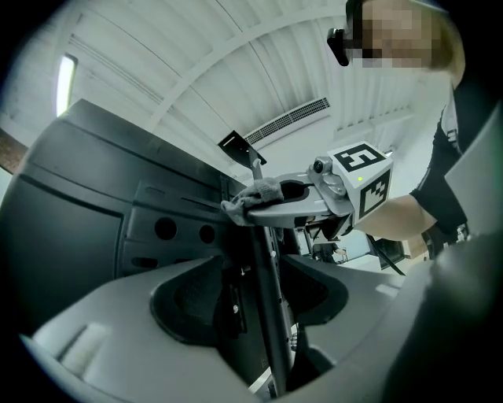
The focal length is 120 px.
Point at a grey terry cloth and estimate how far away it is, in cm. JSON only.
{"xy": [264, 190], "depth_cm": 13.1}
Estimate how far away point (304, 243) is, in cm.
318.3
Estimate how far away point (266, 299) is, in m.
0.18
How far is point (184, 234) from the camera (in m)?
0.15
